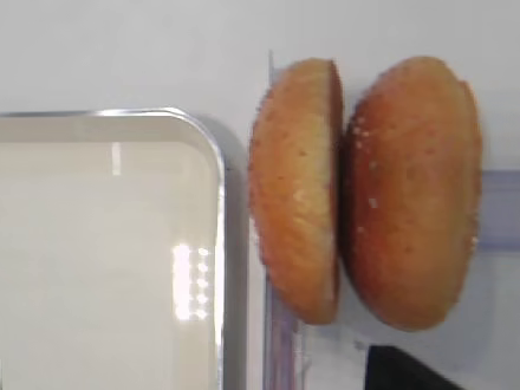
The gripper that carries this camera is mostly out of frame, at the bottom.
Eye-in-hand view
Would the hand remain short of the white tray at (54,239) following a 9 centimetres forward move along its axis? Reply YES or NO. YES.
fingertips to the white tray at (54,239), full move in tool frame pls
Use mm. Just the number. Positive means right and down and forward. (-65, 29, 178)
